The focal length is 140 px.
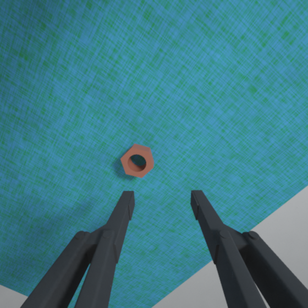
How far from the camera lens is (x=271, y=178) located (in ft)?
0.663

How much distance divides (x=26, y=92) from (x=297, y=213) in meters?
1.615

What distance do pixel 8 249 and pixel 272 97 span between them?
1.681 feet

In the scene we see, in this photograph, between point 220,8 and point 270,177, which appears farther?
point 270,177

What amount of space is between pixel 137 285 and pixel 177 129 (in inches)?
13.05

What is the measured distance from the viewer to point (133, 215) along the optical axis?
23.5cm

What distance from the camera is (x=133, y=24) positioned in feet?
0.498

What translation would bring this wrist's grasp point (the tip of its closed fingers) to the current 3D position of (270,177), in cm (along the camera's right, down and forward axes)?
(16.1, -0.4, 7.9)

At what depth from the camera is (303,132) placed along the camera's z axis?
18.0 centimetres

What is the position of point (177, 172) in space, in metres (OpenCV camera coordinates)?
(0.035, 0.027, 0.206)

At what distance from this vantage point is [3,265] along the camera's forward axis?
29.1cm

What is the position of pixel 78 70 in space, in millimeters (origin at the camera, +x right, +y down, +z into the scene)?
(-91, -101, 169)

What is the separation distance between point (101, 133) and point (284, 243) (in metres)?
1.688

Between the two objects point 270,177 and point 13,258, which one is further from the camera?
point 13,258

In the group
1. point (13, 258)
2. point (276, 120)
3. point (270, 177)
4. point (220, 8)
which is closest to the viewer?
point (220, 8)

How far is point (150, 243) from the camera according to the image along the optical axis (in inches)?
9.95

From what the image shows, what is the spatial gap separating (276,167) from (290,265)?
1743 mm

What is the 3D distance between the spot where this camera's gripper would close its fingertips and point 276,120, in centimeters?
17.7

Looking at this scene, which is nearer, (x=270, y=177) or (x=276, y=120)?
(x=276, y=120)

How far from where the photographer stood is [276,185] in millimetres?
205

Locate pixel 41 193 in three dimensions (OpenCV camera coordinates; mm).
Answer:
(-184, 64, 228)

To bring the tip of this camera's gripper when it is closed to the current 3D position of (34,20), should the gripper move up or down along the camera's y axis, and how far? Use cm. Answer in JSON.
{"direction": "up", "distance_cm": 18.6}

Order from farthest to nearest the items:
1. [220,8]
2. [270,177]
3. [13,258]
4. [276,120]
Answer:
[13,258] > [270,177] > [276,120] > [220,8]

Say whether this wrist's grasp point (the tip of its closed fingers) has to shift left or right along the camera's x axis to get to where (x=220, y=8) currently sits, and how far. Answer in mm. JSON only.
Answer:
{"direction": "right", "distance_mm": 61}

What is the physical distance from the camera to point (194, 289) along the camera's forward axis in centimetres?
138.5

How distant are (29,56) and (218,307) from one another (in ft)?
7.564

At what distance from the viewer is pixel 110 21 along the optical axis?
0.152 m
